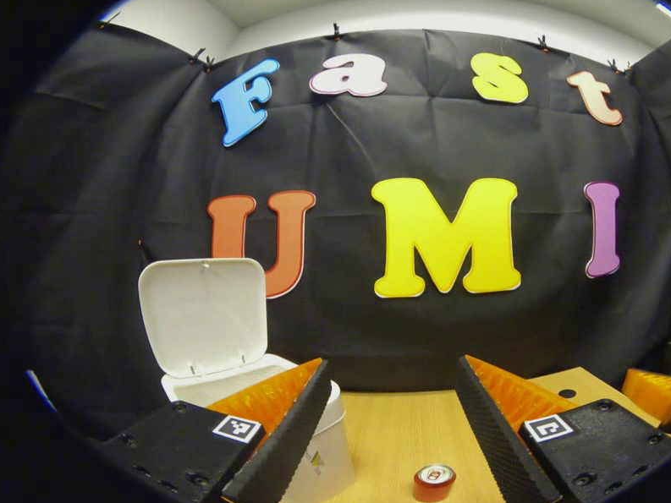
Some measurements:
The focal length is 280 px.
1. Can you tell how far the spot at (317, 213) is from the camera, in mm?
Estimated at 641 millimetres.
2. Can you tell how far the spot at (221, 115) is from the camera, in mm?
Estimated at 732 millimetres.
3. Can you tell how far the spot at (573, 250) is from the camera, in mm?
Estimated at 474 millimetres.
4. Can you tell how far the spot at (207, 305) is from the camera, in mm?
Estimated at 351 millimetres.
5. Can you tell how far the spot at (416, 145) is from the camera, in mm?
Estimated at 592 millimetres.
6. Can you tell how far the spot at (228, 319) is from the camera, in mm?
Estimated at 377 millimetres.
